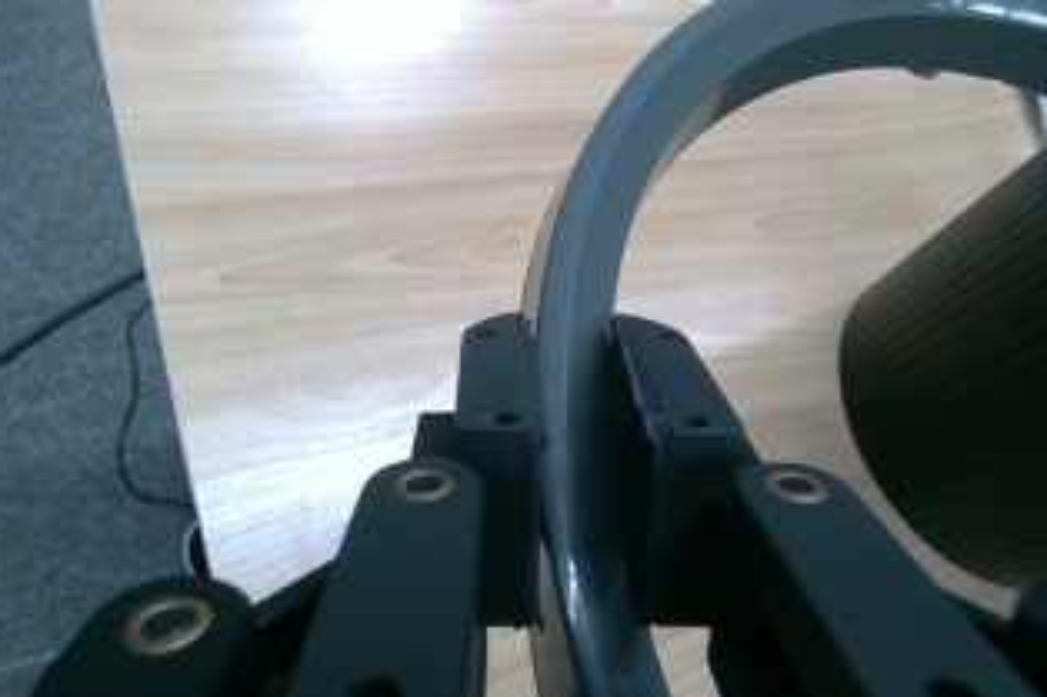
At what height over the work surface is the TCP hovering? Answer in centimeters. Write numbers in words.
Twenty centimetres
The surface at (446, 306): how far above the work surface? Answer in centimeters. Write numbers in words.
Zero centimetres
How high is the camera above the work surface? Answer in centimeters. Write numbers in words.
Twenty-nine centimetres
